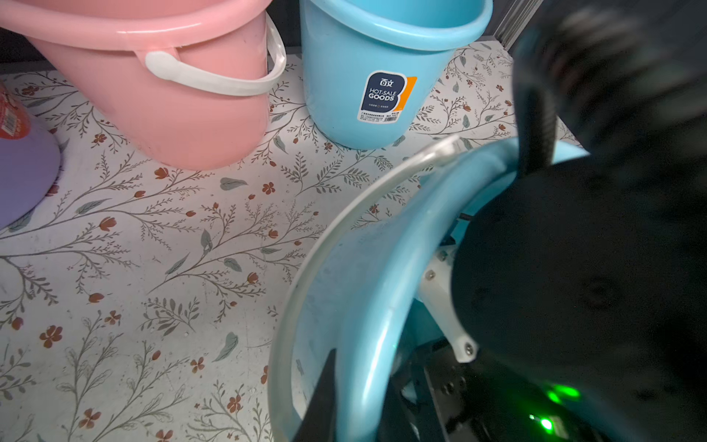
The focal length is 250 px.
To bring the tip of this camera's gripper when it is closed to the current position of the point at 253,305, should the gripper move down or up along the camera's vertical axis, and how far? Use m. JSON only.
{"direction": "down", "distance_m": 0.034}

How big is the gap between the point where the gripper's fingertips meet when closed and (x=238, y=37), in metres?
0.226

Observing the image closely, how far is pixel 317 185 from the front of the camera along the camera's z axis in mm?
339

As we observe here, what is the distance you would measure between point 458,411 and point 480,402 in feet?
0.235

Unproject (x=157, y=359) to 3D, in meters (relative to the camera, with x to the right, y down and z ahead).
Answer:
(-0.184, 0.122, 0.232)

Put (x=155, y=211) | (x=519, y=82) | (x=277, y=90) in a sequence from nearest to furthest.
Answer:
(x=519, y=82), (x=155, y=211), (x=277, y=90)

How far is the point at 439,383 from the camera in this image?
0.079m

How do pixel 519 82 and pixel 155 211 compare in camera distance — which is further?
pixel 155 211

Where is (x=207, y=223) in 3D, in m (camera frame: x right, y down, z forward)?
(-0.171, 0.003, 0.290)

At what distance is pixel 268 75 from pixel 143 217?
205mm

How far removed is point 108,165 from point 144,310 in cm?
17.5

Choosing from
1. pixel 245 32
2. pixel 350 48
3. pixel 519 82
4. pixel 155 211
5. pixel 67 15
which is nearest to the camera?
pixel 519 82

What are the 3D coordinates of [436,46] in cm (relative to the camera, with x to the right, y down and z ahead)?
(7.3, -14.3, 21.6)

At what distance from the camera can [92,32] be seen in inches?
5.59

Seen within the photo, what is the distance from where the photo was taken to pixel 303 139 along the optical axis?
365mm

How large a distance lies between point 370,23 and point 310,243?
0.215 metres

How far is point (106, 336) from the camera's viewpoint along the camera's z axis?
0.232m

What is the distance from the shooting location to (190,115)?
0.729ft

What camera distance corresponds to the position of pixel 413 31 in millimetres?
204

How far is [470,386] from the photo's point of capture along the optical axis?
0.123m

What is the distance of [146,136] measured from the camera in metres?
0.240

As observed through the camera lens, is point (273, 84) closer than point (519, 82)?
No

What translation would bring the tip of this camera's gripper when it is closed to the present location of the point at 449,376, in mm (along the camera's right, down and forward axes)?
(49, 23, 30)

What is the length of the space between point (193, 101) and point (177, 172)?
0.134 metres

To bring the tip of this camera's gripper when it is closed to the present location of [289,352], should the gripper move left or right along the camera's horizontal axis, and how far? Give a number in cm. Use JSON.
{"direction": "left", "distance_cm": 3.4}

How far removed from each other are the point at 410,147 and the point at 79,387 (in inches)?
17.84

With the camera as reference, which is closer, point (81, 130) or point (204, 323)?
point (204, 323)
